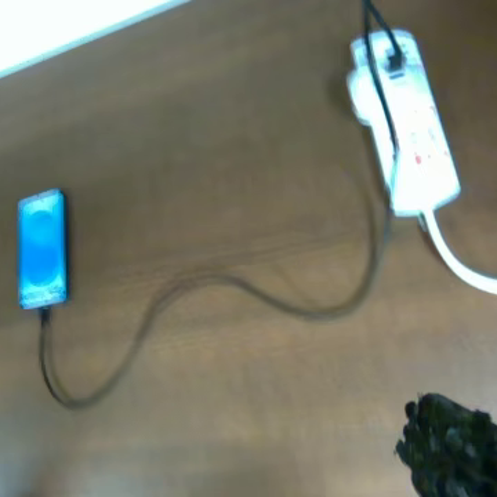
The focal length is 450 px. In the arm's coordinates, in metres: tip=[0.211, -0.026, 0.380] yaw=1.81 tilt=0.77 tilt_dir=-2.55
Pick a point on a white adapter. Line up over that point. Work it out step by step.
White adapter: at (425, 181)
Spot straight below the gripper: (327, 385)
Offset right in the picture ≈ 0.110 m
Offset up in the picture ≈ 0.199 m
Picture right, in the arm's axes = (cos(yaw), sin(yaw)) = (cos(1.81), sin(1.81)) = (-0.237, 0.972)
Picture up, in the arm's axes = (-sin(yaw), cos(yaw)) = (-0.972, -0.237)
Move = offset right × picture right + offset up × picture up = 0.110 × (-0.237, 0.972) + 0.199 × (-0.972, -0.237) = (-0.219, 0.060) m
Goal = tip + move = (0.211, -0.026) + (-0.219, 0.060) = (-0.008, 0.034) m
Length of the move = √((-0.219)² + 0.060²) = 0.227 m
Already lined up (within 0.02 m)? 0.227 ≥ 0.02, so no
